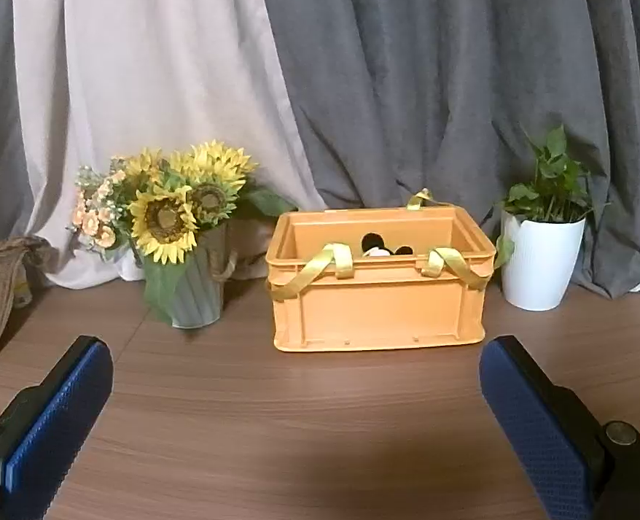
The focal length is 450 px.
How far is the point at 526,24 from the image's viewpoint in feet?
1.925

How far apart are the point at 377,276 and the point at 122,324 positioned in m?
0.419

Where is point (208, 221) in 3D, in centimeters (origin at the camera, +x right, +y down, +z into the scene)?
(-13.6, -4.6, 53.6)

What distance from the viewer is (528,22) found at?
58.1 centimetres

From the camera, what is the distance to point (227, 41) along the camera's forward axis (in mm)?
615

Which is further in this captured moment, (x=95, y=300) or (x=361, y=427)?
(x=95, y=300)

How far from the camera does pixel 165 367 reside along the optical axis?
0.579 m

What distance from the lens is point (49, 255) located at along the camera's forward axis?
0.761 meters

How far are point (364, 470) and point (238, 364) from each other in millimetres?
242

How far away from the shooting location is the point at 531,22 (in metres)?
0.577

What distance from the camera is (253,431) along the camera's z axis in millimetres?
474

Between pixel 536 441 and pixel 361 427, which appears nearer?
pixel 536 441

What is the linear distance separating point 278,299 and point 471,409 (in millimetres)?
279

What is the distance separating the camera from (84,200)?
534mm

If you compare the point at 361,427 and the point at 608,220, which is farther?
the point at 608,220

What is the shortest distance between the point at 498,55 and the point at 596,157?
0.240 metres

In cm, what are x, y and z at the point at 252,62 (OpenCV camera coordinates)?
(-10.5, -31.1, 65.5)

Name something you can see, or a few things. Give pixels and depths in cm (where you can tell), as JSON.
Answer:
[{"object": "orange crate", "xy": [377, 307], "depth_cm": 57.6}, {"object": "black-and-white soft toy", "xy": [381, 243]}, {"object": "white potted plant", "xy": [541, 247], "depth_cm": 59.8}]
